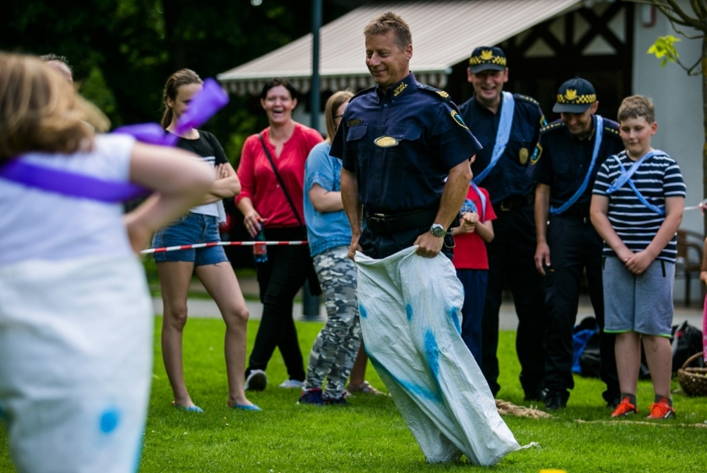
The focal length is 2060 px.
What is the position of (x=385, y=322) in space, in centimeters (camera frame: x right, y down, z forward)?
(17, 46, 1110)

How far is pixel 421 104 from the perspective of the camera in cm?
1123

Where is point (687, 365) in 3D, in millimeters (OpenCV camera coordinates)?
(3118, 1202, 19243)

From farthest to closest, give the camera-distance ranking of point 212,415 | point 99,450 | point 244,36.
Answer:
1. point 244,36
2. point 212,415
3. point 99,450

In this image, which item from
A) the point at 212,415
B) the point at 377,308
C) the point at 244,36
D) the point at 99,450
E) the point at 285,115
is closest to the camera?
the point at 99,450

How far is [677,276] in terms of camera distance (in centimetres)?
3399

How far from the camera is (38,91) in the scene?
6385 mm

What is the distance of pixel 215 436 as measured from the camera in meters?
13.0

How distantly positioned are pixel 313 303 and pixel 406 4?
42.1 feet

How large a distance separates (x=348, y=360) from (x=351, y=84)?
19.6m

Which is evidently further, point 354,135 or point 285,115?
point 285,115

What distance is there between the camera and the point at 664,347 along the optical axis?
15419 mm

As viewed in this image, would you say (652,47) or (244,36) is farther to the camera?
(244,36)

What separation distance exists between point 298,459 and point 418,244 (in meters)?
1.61

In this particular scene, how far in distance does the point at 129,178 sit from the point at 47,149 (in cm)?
30

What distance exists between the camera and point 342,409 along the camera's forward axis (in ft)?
50.7

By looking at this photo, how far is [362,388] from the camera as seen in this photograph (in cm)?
1796

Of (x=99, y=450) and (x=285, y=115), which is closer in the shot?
(x=99, y=450)

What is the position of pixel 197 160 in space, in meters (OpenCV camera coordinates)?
(-0.51, -0.25, 6.78)

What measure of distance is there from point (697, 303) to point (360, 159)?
23.9 meters

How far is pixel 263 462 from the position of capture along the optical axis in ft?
37.8

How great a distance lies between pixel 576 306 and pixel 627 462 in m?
4.96

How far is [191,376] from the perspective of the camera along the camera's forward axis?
63.8 feet
